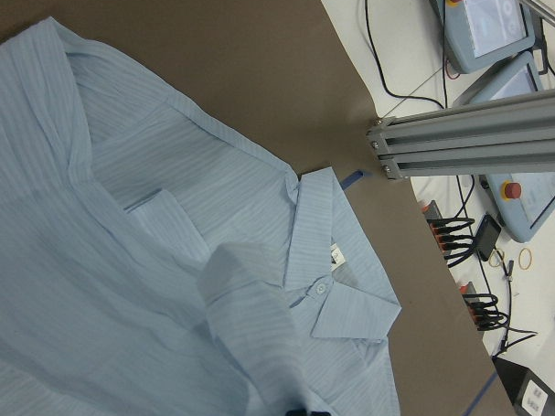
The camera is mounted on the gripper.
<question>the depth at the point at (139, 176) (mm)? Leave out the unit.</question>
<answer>360</answer>
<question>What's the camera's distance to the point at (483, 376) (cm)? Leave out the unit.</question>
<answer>61.8</answer>
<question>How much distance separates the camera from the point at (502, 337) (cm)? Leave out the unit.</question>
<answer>81.6</answer>
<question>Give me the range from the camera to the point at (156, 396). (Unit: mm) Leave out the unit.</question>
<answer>353</answer>
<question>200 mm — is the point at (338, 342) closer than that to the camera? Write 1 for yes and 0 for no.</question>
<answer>0</answer>
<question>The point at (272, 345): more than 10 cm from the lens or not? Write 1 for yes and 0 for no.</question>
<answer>1</answer>
